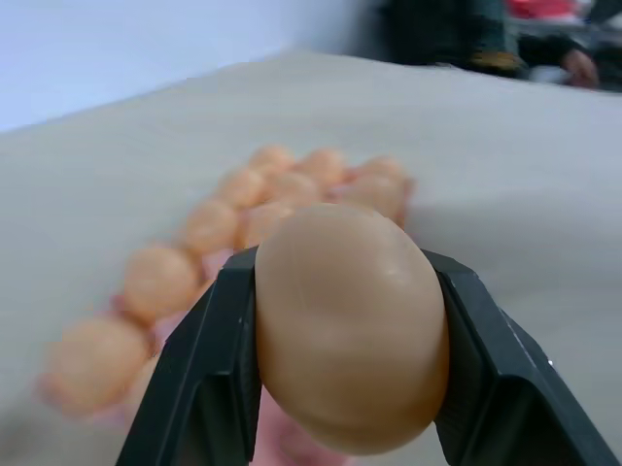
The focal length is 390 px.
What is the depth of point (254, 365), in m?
0.07
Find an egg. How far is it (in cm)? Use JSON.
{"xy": [353, 345], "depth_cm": 6.5}
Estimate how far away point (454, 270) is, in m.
0.08
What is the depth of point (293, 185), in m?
0.28
